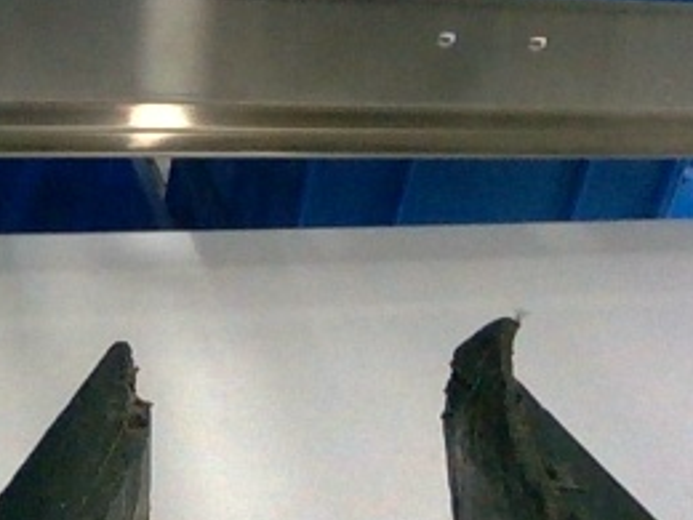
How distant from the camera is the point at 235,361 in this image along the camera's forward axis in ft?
1.855

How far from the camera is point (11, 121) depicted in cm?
50.8

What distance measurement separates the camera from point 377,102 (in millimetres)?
581

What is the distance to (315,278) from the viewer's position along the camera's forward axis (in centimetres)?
63.7

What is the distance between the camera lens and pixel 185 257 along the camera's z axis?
0.618 m

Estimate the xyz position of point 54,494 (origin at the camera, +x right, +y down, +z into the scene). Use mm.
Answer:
(-21, 16, 75)

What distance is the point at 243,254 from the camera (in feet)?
2.081

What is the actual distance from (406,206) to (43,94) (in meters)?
0.552

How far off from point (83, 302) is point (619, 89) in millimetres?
331

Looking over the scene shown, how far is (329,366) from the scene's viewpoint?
0.581m

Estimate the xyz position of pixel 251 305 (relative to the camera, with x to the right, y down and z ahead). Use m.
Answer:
(-0.055, 0.024, 0.603)

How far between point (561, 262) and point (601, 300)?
0.119ft

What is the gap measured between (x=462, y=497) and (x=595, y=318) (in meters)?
0.590

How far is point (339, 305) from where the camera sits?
24.51 inches

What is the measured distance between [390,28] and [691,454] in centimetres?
27.5

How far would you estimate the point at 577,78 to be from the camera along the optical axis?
2.030ft

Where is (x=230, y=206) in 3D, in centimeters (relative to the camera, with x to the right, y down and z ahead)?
(-11.6, -5.5, 103.7)
